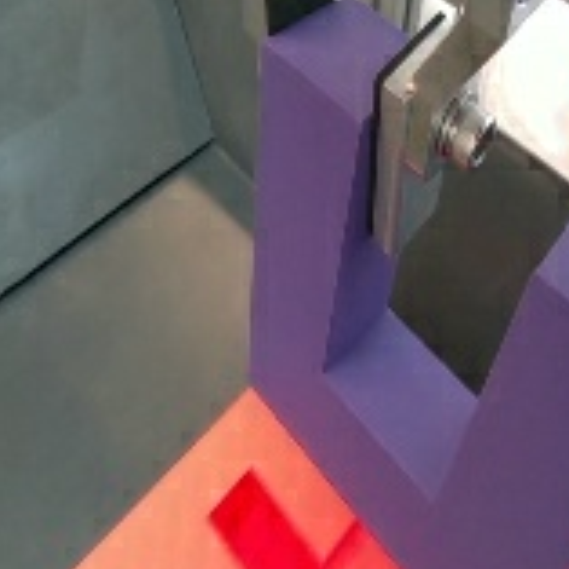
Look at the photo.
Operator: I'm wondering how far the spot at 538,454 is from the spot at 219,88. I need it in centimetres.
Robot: 47.4 centimetres
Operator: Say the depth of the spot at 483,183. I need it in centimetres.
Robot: 37.2 centimetres
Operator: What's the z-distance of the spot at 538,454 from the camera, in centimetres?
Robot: 11.3 centimetres
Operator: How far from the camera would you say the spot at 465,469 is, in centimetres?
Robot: 13.2 centimetres
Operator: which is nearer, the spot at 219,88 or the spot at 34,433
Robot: The spot at 34,433
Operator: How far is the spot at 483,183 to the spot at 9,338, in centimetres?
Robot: 37.2 centimetres
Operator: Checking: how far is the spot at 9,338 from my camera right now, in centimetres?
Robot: 46.0 centimetres
